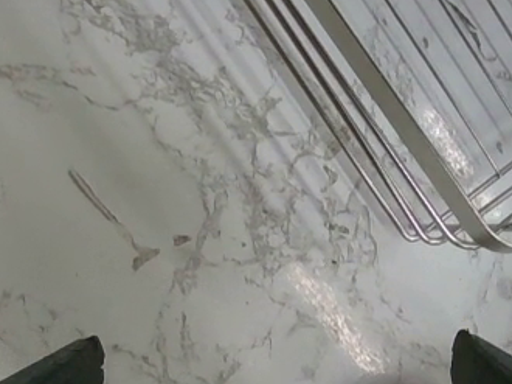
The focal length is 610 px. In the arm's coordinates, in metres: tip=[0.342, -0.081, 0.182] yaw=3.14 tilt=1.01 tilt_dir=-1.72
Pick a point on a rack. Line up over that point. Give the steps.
Rack: pixel (498, 58)
Spot straight below the gripper: (206, 346)
Offset right in the image: about 0.181 m
Offset up in the image: about 0.177 m
Image right, in the arm's axes = (cos(yaw), sin(yaw)) = (cos(3.14), sin(3.14)) = (-1.000, 0.002)
Image up, in the arm's axes = (-sin(yaw), cos(yaw)) = (-0.002, -1.000)
Move = offset right * image right + offset up * image up = 0.181 * (-1.000, 0.002) + 0.177 * (-0.002, -1.000) = (-0.181, -0.177) m
Goal = tip + move = (0.342, -0.081) + (-0.181, -0.177) = (0.161, -0.258) m
Distance to move = sqrt((-0.181)^2 + (-0.177)^2) = 0.253 m
Lined up already (within 0.02 m)? 0.253 >= 0.02, so no
